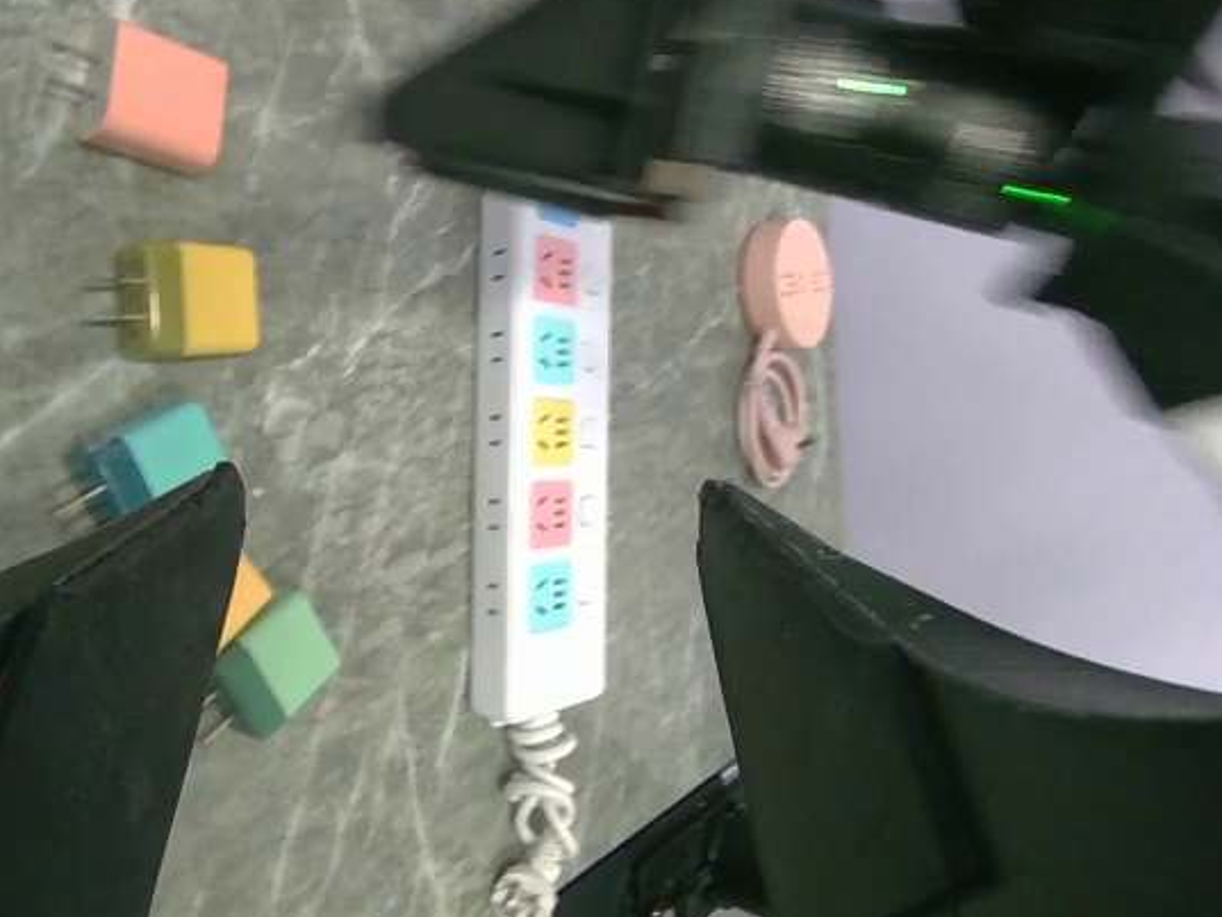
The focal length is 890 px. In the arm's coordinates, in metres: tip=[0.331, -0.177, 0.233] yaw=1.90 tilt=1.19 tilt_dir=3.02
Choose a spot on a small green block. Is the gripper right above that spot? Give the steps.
Small green block: at (283, 656)
Where the gripper would land: (6, 481)
Error right in the picture ≈ 0.096 m
Error up in the picture ≈ -0.066 m
Picture right, in the arm's axes = (cos(yaw), sin(yaw)) = (cos(1.90), sin(1.90)) = (-0.323, 0.946)
Picture up, in the arm's axes = (-sin(yaw), cos(yaw)) = (-0.946, -0.323)
Move = error right × picture right + error up × picture up = 0.096 × (-0.323, 0.946) + (-0.066) × (-0.946, -0.323) = (0.031, 0.112) m
Goal = tip + move = (0.331, -0.177) + (0.031, 0.112) = (0.362, -0.065) m
Length of the move = √(0.031² + 0.112²) = 0.116 m
Lined up (within 0.02 m)? 0.116 ≥ 0.02, so no
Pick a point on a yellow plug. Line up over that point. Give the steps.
Yellow plug: at (185, 294)
Where the gripper would land: (6, 481)
Error right in the picture ≈ 0.045 m
Error up in the picture ≈ 0.067 m
Picture right, in the arm's axes = (cos(yaw), sin(yaw)) = (cos(1.90), sin(1.90)) = (-0.323, 0.946)
Picture up, in the arm's axes = (-sin(yaw), cos(yaw)) = (-0.946, -0.323)
Move = error right × picture right + error up × picture up = 0.045 × (-0.323, 0.946) + 0.067 × (-0.946, -0.323) = (-0.078, 0.021) m
Goal = tip + move = (0.331, -0.177) + (-0.078, 0.021) = (0.253, -0.156) m
Length of the move = √((-0.078)² + 0.021²) = 0.081 m
Lined up before the move (within 0.02 m)? 0.081 ≥ 0.02, so no
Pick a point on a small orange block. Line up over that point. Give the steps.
Small orange block: at (155, 112)
Where the gripper would land: (6, 481)
Error right in the picture ≈ 0.029 m
Error up in the picture ≈ 0.129 m
Picture right, in the arm's axes = (cos(yaw), sin(yaw)) = (cos(1.90), sin(1.90)) = (-0.323, 0.946)
Picture up, in the arm's axes = (-sin(yaw), cos(yaw)) = (-0.946, -0.323)
Move = error right × picture right + error up × picture up = 0.029 × (-0.323, 0.946) + 0.129 × (-0.946, -0.323) = (-0.131, -0.014) m
Goal = tip + move = (0.331, -0.177) + (-0.131, -0.014) = (0.200, -0.191) m
Length of the move = √((-0.131)² + (-0.014)²) = 0.132 m
Lined up before the move (within 0.02 m)? 0.132 ≥ 0.02, so no
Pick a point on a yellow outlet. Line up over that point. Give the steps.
Yellow outlet: at (556, 419)
Where the gripper would land: (6, 481)
Error right in the picture ≈ 0.250 m
Error up in the picture ≈ 0.035 m
Picture right, in the arm's axes = (cos(yaw), sin(yaw)) = (cos(1.90), sin(1.90)) = (-0.323, 0.946)
Picture up, in the arm's axes = (-sin(yaw), cos(yaw)) = (-0.946, -0.323)
Move = error right × picture right + error up × picture up = 0.250 × (-0.323, 0.946) + 0.035 × (-0.946, -0.323) = (-0.114, 0.225) m
Goal = tip + move = (0.331, -0.177) + (-0.114, 0.225) = (0.217, 0.048) m
Length of the move = √((-0.114)² + 0.225²) = 0.252 m
Lined up before the move (within 0.02 m)? 0.252 ≥ 0.02, so no
